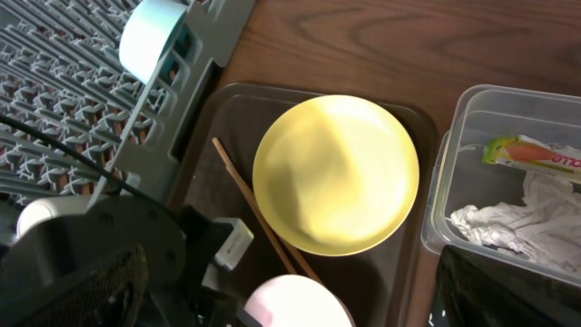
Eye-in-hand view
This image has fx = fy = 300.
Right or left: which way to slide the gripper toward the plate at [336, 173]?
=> Right.
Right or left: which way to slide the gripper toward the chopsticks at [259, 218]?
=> Left.
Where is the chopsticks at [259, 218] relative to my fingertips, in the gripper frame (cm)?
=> Left 3.6 cm, then down 13.8 cm, then forward 22.3 cm.
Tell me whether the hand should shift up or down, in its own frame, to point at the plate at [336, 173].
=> Down.
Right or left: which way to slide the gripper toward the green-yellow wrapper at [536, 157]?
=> Right.
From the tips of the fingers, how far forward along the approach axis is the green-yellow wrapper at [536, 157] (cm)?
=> 18.2 cm.
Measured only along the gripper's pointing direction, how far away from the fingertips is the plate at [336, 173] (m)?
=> 0.241 m.
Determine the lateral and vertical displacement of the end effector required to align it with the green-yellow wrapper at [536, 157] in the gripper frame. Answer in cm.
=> Right 23.3 cm, then down 3.9 cm.
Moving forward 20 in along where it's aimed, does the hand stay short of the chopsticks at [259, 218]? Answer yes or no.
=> No.
